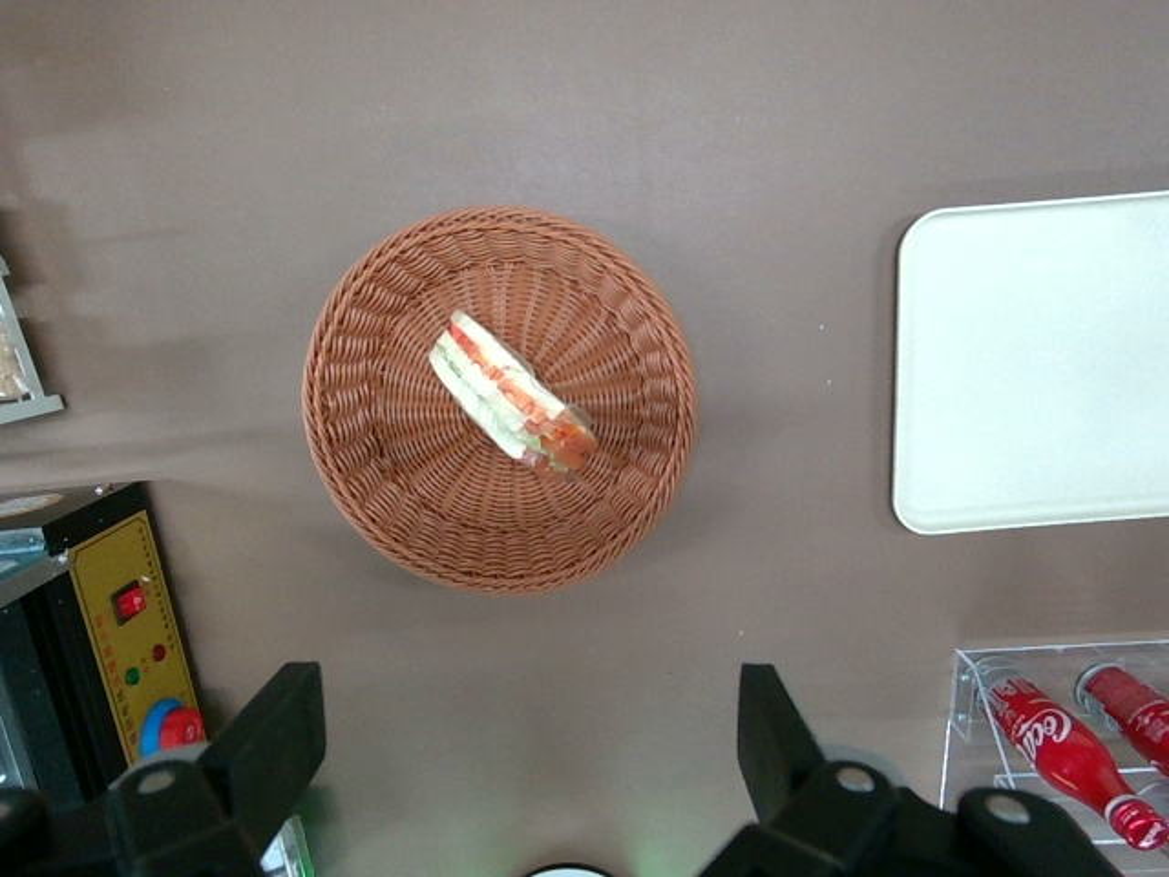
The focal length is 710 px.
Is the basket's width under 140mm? no
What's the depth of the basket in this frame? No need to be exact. roughly 584mm
